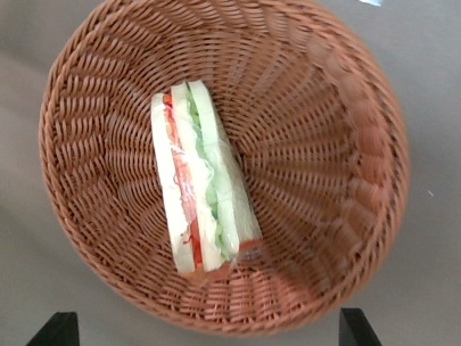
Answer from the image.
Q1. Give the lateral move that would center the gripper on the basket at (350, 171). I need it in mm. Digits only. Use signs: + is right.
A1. 104

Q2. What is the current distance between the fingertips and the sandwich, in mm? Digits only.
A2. 143

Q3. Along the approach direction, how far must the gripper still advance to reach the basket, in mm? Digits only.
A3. 203

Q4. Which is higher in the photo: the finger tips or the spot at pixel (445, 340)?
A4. the finger tips

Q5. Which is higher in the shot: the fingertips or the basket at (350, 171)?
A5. the basket at (350, 171)

